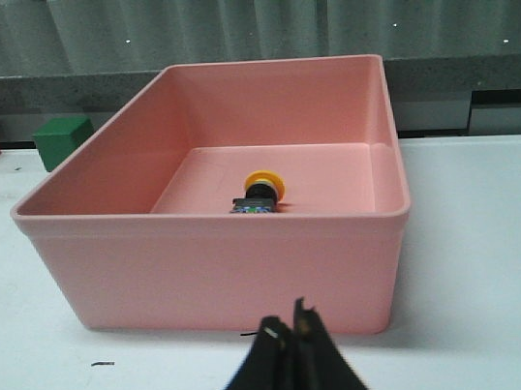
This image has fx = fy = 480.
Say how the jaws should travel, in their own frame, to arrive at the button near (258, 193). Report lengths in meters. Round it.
Go 0.03 meters to the left, 0.05 meters down and 0.31 meters forward.

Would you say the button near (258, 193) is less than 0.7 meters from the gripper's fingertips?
Yes

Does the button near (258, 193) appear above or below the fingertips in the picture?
The button near (258, 193) appears above the fingertips in the picture.

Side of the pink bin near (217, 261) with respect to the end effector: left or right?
left

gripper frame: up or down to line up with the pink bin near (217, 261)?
The gripper should go down.

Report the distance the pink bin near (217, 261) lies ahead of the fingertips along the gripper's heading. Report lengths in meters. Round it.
0.17 meters ahead.

